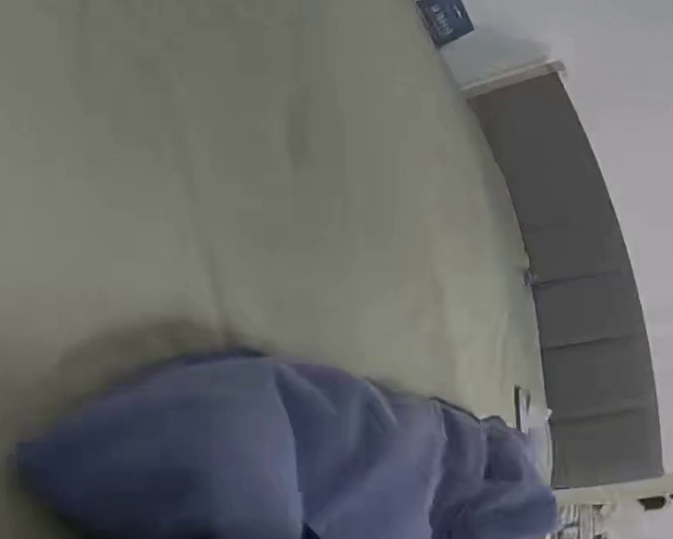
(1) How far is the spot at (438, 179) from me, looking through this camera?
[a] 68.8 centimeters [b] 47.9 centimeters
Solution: b
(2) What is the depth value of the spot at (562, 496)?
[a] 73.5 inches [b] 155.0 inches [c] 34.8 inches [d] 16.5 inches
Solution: c
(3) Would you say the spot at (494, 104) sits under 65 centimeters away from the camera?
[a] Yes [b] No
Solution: b
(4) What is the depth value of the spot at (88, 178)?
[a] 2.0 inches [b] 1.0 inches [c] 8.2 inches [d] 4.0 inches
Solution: d
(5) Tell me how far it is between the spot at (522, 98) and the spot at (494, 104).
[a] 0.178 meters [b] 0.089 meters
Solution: b
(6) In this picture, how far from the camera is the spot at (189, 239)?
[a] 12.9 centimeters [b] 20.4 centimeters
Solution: a
